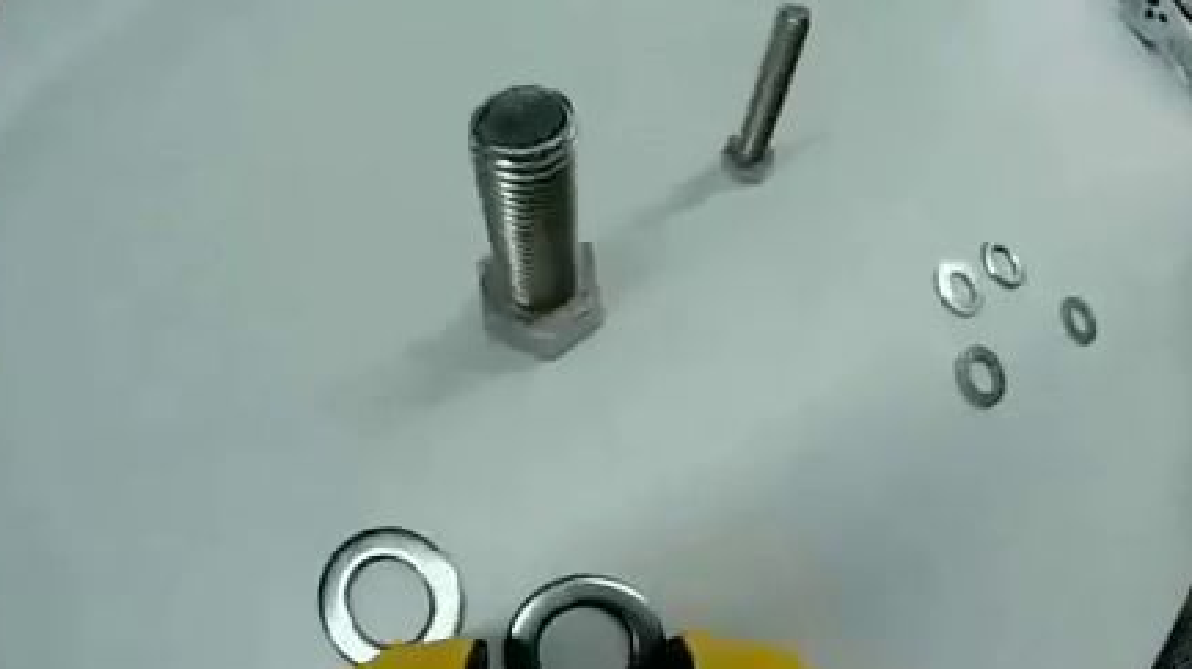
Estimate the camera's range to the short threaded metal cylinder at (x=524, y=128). ~3.5 in
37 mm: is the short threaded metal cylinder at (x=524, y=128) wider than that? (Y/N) N
